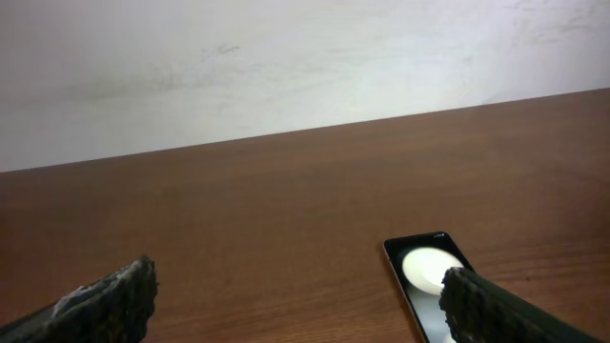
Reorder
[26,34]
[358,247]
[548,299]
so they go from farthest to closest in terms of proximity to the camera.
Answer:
[26,34] → [358,247] → [548,299]

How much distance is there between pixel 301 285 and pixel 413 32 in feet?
1.586

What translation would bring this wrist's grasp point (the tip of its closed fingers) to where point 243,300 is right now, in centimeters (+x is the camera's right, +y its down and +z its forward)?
(-5.8, 8.8, 19.6)

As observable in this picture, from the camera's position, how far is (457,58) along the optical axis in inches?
23.15

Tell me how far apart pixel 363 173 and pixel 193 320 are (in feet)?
0.961

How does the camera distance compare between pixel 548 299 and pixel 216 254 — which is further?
pixel 216 254

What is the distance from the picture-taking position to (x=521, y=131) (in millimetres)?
526

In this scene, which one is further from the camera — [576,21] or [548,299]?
[576,21]

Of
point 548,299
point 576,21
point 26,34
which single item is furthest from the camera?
point 576,21

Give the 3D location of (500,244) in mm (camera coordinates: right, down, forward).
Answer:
(202, 75, 318)

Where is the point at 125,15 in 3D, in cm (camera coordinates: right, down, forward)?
(-28.7, -25.0, 48.9)

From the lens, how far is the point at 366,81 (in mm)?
588

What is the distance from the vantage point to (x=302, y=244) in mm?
347

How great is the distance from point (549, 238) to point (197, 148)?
55.2 cm

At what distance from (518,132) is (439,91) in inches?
6.38

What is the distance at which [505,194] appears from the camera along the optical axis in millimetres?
386

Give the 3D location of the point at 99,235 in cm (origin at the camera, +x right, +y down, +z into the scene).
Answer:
(-26.6, 8.2, 39.7)

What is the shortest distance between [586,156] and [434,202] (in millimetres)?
256

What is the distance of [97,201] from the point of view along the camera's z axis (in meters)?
0.470

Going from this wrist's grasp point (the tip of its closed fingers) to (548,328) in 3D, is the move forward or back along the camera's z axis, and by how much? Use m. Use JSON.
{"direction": "back", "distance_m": 0.035}

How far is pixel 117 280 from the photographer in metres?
0.078

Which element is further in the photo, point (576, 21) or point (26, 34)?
point (576, 21)

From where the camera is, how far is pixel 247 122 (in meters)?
0.599

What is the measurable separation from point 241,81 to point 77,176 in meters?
0.338

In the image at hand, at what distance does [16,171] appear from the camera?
0.593m

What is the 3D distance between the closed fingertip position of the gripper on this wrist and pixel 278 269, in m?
0.237

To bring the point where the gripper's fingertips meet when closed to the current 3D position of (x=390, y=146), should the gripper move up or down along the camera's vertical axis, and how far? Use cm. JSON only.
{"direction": "up", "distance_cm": 7.8}
